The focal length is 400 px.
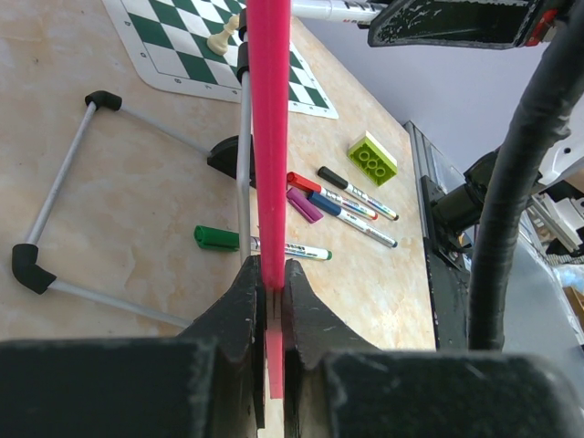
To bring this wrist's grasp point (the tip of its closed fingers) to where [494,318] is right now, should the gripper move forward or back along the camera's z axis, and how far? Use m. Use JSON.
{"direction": "back", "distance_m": 0.058}

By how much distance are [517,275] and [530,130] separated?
860 millimetres

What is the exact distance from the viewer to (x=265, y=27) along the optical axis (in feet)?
0.20

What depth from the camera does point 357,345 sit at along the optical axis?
0.260 feet

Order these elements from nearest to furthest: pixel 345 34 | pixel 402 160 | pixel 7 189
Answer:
pixel 7 189
pixel 402 160
pixel 345 34

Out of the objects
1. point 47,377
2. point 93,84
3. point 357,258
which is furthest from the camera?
point 357,258

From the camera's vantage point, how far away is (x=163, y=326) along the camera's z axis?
22.0cm

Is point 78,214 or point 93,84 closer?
point 78,214

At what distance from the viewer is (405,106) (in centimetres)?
85.7

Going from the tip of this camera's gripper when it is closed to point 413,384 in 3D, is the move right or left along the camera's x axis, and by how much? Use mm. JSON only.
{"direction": "right", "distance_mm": 18}

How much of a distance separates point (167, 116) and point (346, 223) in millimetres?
216

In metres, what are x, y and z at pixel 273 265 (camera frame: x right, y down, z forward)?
(-0.005, 0.012, 0.105)

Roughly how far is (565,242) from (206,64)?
149.5cm

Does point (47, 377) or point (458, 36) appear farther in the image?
point (458, 36)

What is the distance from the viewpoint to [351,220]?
431mm

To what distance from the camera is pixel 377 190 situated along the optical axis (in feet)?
1.78

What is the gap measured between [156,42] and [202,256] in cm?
22.6

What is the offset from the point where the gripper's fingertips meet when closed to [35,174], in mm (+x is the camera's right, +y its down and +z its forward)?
(-137, -44, 64)

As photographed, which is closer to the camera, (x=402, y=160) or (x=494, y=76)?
(x=402, y=160)

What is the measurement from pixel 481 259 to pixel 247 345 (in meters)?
0.06

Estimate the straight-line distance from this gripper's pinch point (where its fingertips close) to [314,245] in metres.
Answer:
0.22

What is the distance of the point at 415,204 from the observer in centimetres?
61.6

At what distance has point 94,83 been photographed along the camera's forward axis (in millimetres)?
282

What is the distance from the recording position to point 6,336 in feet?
0.54

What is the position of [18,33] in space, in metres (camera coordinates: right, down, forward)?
(-0.186, -0.127, 0.257)

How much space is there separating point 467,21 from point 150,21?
295mm

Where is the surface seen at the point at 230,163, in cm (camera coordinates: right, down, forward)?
(-5.1, -4.6, 32.4)
